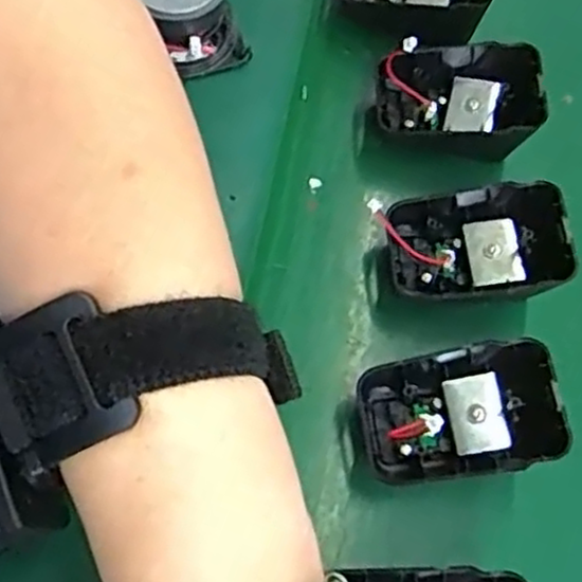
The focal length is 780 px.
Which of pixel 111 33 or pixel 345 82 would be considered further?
pixel 345 82

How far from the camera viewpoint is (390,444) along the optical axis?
0.933 feet

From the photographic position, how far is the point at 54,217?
0.614 ft

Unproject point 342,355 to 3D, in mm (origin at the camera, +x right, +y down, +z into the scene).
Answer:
(20, 25, 305)

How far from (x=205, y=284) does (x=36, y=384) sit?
0.046m

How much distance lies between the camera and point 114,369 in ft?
0.593

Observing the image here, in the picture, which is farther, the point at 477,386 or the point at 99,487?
the point at 477,386

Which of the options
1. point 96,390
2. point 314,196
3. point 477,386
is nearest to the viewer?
point 96,390

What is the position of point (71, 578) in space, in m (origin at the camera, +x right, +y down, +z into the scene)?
(-0.069, 0.091, 0.251)

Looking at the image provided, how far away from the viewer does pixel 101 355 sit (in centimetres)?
18.0

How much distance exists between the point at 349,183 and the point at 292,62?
6.4 centimetres

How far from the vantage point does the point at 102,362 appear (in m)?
0.181

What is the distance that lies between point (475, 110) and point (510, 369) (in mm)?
120

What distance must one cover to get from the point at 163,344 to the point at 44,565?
0.110 m

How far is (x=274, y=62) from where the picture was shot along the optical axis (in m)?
0.354

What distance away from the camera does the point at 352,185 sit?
13.21 inches

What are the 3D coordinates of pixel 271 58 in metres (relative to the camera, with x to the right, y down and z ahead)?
(-0.009, -0.106, 0.354)

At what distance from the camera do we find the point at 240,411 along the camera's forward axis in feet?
0.637

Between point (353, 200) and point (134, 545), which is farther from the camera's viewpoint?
point (353, 200)

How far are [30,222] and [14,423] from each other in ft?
0.190

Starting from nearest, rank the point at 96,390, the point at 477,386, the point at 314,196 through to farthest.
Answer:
1. the point at 96,390
2. the point at 477,386
3. the point at 314,196

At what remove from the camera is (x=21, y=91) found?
18.6 cm

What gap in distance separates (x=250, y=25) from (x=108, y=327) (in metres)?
0.219
